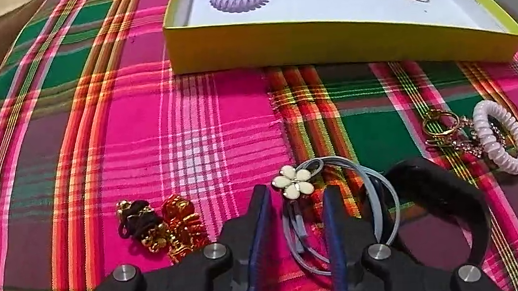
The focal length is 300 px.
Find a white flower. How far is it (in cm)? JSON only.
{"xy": [292, 181], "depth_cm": 11.9}
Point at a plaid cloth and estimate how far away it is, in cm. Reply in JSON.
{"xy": [87, 121], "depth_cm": 14.3}
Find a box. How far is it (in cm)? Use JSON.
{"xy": [333, 8], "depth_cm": 23.7}
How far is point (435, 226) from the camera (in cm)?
12.5
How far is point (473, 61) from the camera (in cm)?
21.1
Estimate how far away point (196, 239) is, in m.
0.107
